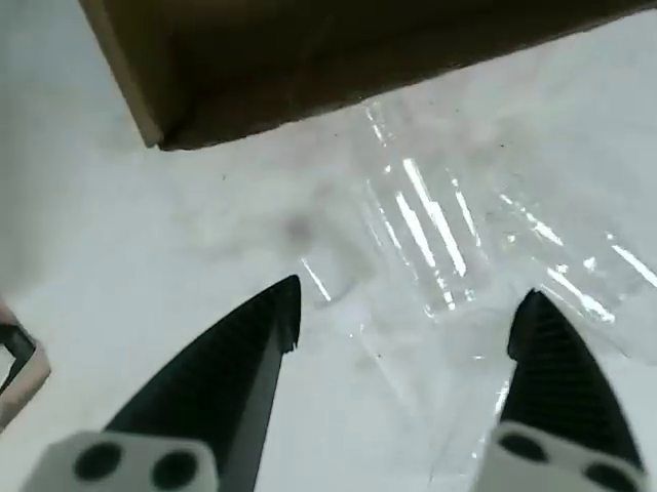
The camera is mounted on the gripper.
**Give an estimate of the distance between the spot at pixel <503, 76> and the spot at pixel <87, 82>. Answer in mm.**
About 154 mm

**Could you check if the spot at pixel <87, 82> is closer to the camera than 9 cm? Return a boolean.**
False

